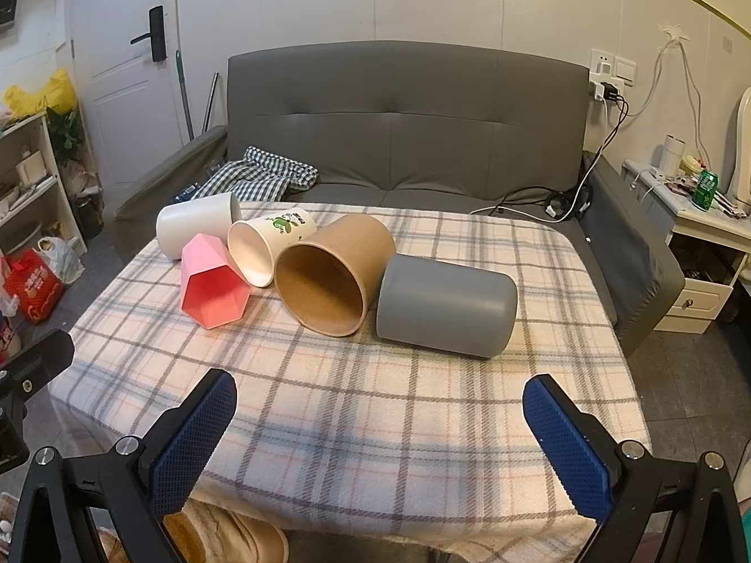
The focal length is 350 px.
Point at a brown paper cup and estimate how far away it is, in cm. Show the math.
Location: (330, 275)
Edges: (301, 322), (362, 214)
Span in pixels = √((362 − 301)² + (322 − 214)²) = 124 px
Physical span ≈ 11.2 cm
Distance from the camera = focal length × physical span ÷ span in pixels = 350 × 11.2 ÷ 124 = 31.6 cm
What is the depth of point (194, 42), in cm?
94.4
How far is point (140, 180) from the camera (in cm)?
79.3
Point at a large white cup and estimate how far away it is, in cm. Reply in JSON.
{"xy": [258, 242], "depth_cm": 33.0}
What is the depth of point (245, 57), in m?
0.905
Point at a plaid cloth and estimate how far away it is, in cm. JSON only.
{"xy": [264, 166], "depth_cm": 101.1}
